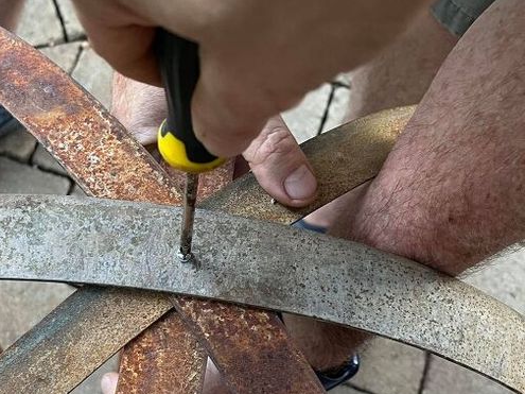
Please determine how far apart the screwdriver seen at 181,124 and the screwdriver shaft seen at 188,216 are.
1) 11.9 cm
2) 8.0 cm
1) 11.9 cm
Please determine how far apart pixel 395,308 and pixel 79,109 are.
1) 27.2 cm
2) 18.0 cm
1) 27.2 cm
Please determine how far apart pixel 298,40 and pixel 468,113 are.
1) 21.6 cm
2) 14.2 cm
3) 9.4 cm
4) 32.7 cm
4) 32.7 cm
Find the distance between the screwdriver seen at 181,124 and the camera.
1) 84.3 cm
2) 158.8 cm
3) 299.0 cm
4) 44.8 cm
1) 84.3 cm
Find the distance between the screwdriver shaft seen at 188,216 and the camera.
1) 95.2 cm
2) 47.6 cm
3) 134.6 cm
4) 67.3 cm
1) 95.2 cm
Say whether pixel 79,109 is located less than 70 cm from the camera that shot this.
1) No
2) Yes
1) No
